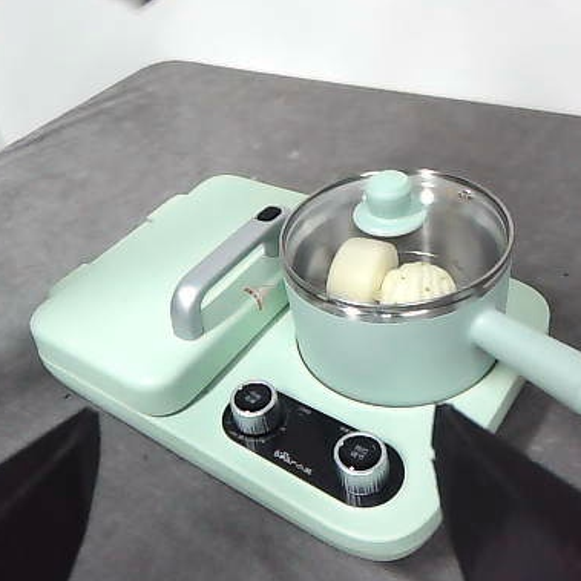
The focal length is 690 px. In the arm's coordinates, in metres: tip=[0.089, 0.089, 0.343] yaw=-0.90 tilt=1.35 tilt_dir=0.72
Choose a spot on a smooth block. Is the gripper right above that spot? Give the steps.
Smooth block: at (361, 270)
Going straight down, the gripper lands: below the image
Gap right in the image ≈ 0.031 m
Gap up in the image ≈ 0.315 m
Image right, in the arm's axes = (cos(yaw), sin(yaw)) = (cos(-0.90), sin(-0.90)) = (0.622, -0.783)
Image up, in the arm's axes = (-sin(yaw), cos(yaw)) = (0.783, 0.622)
Move = gap right × image right + gap up × image up = 0.031 × (0.622, -0.783) + 0.315 × (0.783, 0.622) = (0.266, 0.172) m
Goal = tip + move = (0.089, 0.089) + (0.266, 0.172) = (0.355, 0.261) m
Distance to move = √(0.266² + 0.172²) = 0.317 m
Lined up (within 0.02 m)? 0.317 ≥ 0.02, so no
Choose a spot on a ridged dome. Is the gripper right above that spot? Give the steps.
Ridged dome: at (419, 285)
Going straight down, the gripper lands: below the image
Gap right in the image ≈ 0.067 m
Gap up in the image ≈ 0.290 m
Image right, in the arm's axes = (cos(yaw), sin(yaw)) = (cos(-0.90), sin(-0.90)) = (0.622, -0.783)
Image up, in the arm's axes = (-sin(yaw), cos(yaw)) = (0.783, 0.622)
Move = gap right × image right + gap up × image up = 0.067 × (0.622, -0.783) + 0.290 × (0.783, 0.622) = (0.269, 0.128) m
Goal = tip + move = (0.089, 0.089) + (0.269, 0.128) = (0.358, 0.217) m
Distance to move = √(0.269² + 0.128²) = 0.298 m
Lined up (within 0.02 m)? 0.298 ≥ 0.02, so no
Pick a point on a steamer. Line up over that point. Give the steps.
Steamer: at (396, 319)
Going straight down, the gripper lands: below the image
Gap right in the image ≈ 0.045 m
Gap up in the image ≈ 0.244 m
Image right, in the arm's axes = (cos(yaw), sin(yaw)) = (cos(-0.90), sin(-0.90)) = (0.622, -0.783)
Image up, in the arm's axes = (-sin(yaw), cos(yaw)) = (0.783, 0.622)
Move = gap right × image right + gap up × image up = 0.045 × (0.622, -0.783) + 0.244 × (0.783, 0.622) = (0.219, 0.117) m
Goal = tip + move = (0.089, 0.089) + (0.219, 0.117) = (0.308, 0.206) m
Distance to move = √(0.219² + 0.117²) = 0.248 m
Already lined up (within 0.02 m)? 0.248 ≥ 0.02, so no
